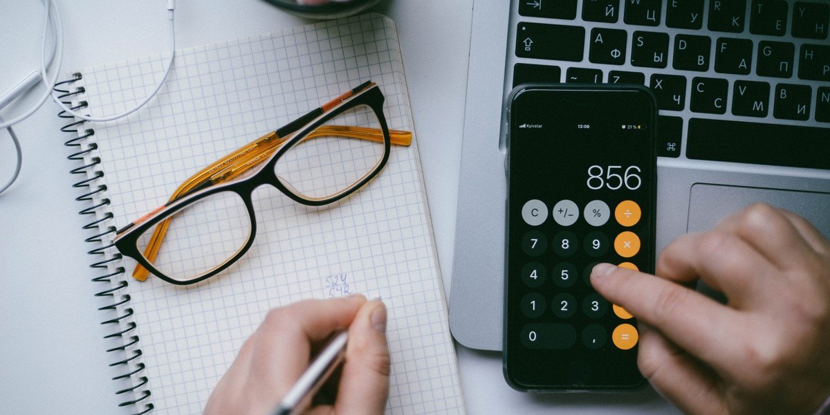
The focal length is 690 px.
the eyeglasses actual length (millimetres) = 141
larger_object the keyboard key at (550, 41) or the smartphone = smartphone
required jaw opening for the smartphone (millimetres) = 67
